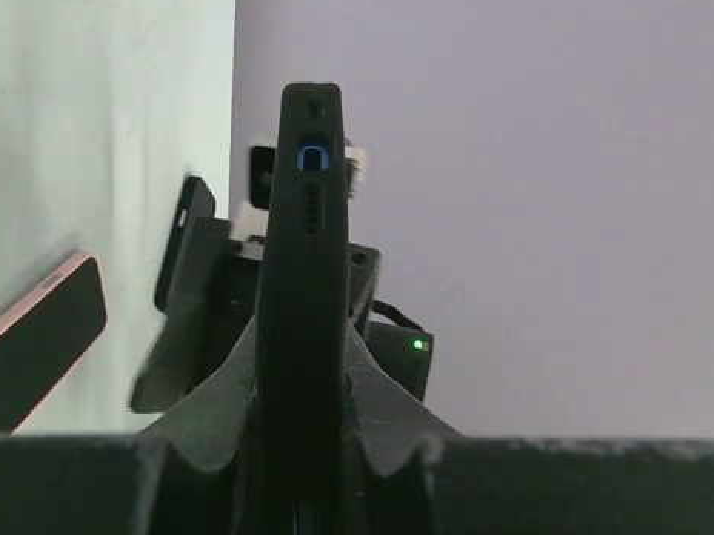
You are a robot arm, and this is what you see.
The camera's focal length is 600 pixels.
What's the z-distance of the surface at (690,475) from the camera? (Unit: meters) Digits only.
0.035
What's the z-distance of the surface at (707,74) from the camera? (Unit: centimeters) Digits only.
74.9
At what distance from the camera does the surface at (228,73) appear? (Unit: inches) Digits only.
28.6
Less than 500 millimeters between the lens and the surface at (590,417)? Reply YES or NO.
NO
